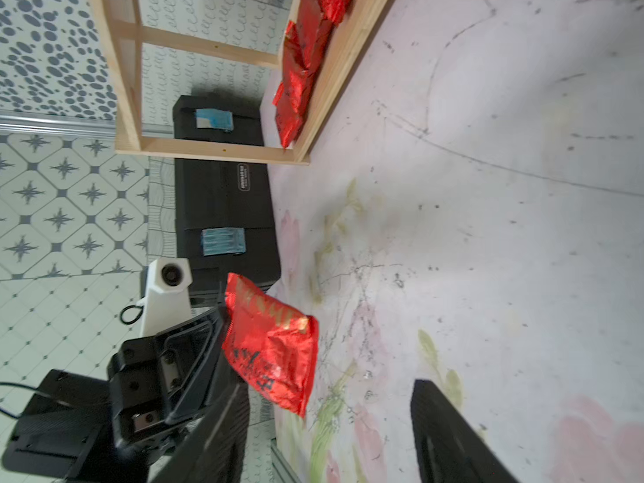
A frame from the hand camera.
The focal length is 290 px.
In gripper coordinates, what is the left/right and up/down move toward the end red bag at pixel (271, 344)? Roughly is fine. The alignment correction needed for the end red bag at pixel (271, 344) in the gripper frame is 3 cm to the left and 4 cm down.
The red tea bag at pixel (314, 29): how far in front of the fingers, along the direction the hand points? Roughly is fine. About 27 cm.
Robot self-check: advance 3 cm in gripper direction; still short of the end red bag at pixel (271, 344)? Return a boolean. True
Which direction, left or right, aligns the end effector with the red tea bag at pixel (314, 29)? For the red tea bag at pixel (314, 29), it's left.
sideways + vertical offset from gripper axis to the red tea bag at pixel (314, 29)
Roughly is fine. The alignment correction needed for the red tea bag at pixel (314, 29) in the gripper frame is 1 cm to the left and 12 cm up.
